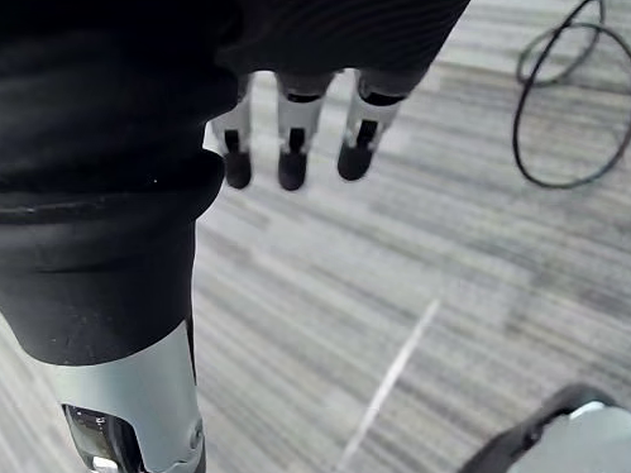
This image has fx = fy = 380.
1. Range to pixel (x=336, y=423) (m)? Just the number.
0.512
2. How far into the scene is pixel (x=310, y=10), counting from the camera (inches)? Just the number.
2.8
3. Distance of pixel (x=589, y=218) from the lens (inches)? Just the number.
18.9
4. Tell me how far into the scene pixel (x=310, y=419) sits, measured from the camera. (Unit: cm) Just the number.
52.7
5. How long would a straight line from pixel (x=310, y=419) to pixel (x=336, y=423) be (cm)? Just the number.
3.9
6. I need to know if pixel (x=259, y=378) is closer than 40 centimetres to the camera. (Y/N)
N
